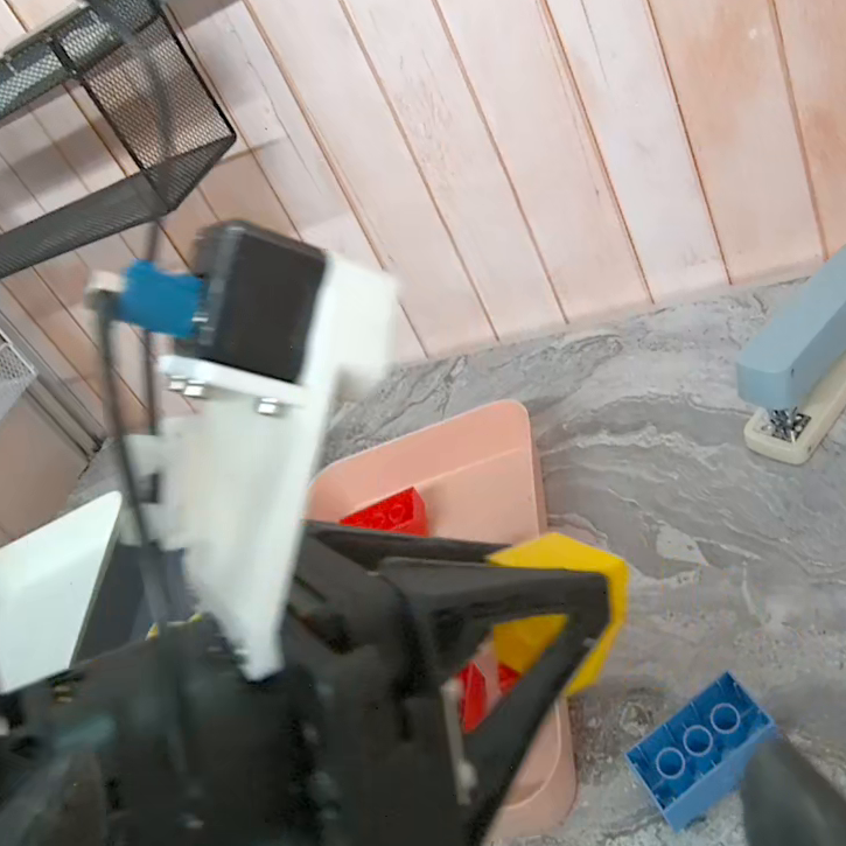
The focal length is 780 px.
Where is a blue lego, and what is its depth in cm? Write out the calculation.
Location: (689, 762)
Endpoints: (651, 795), (759, 706)
Size in the image = √((759 − 651)² + (795 − 706)²) = 140 px
True size ≈ 6.4 cm
Distance = focal length × true size ÷ size in the image = 780 × 6.4 ÷ 140 = 35.7 cm
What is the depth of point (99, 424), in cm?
99.2
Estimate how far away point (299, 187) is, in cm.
70.8
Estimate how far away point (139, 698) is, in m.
0.16
